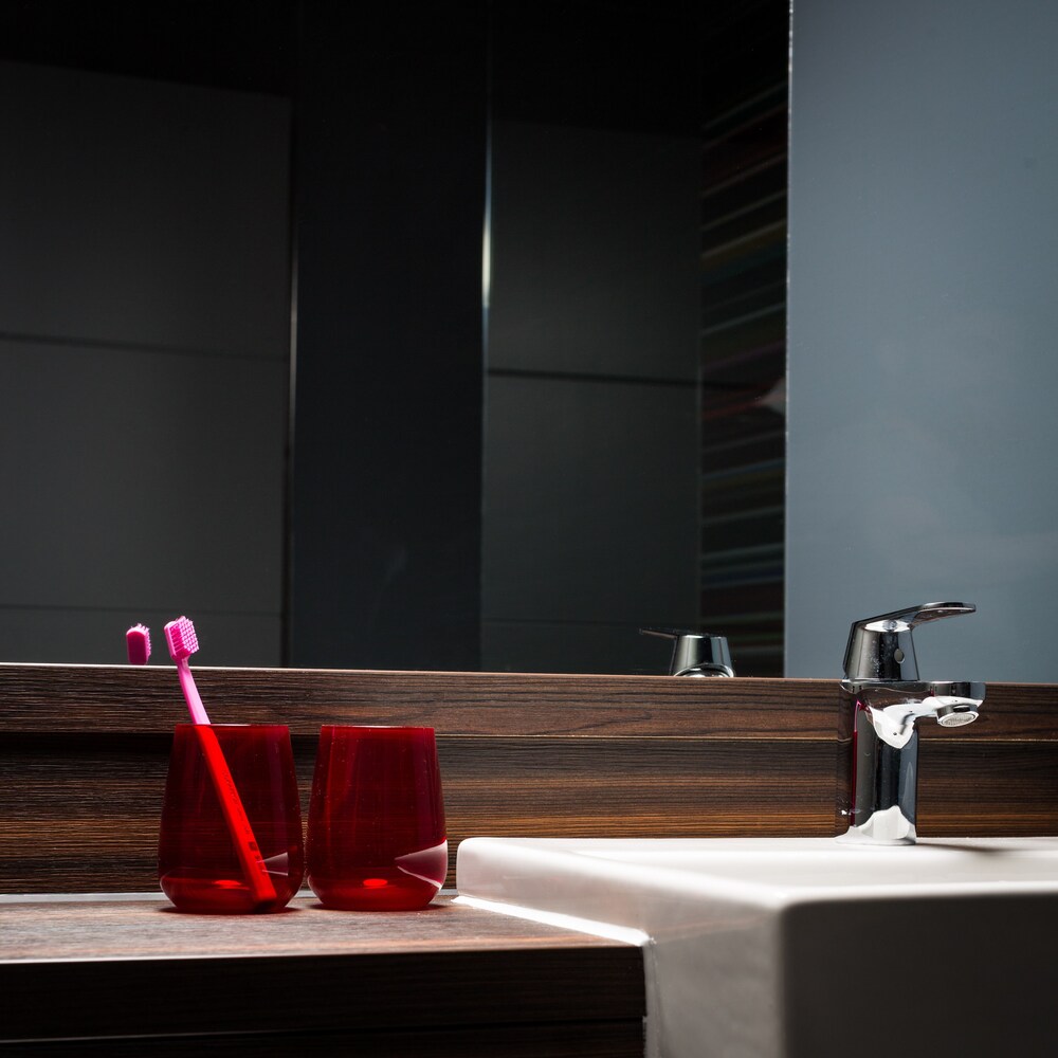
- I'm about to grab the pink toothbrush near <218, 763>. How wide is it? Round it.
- Around 1 centimeter.
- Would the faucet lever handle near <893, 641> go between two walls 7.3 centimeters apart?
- Yes.
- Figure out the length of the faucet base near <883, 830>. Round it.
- Around 5 centimeters.
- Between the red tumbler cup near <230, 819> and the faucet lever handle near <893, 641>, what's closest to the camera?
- The red tumbler cup.
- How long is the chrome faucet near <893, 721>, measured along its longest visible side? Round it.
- Around 16 centimeters.
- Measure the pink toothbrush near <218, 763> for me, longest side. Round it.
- Around 17 centimeters.
